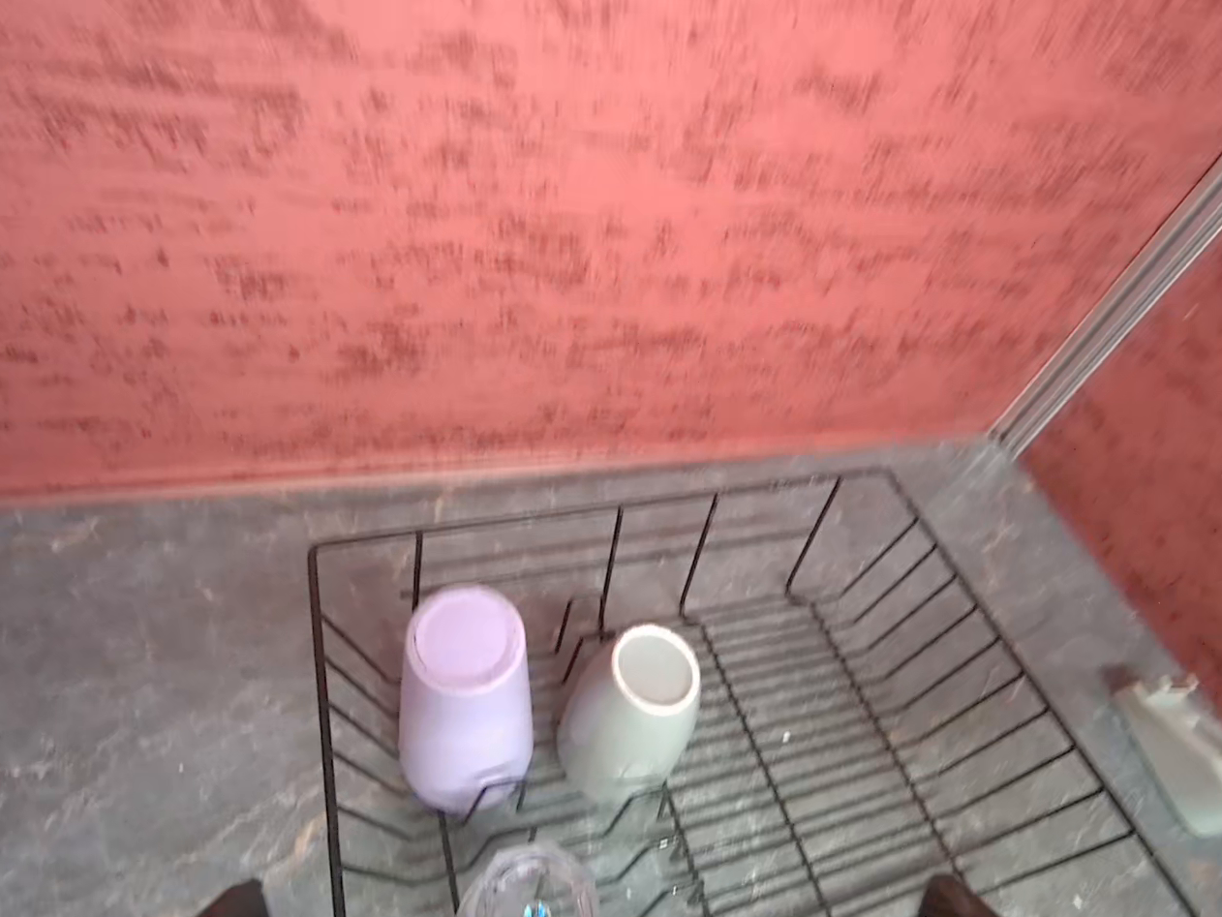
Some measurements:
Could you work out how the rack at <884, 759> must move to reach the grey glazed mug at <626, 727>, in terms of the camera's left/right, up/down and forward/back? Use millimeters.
left by 214 mm, then up by 64 mm, then back by 151 mm
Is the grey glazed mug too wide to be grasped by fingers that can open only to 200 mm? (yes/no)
no
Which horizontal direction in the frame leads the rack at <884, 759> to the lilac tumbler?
left
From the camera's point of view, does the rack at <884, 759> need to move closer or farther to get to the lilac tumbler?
closer
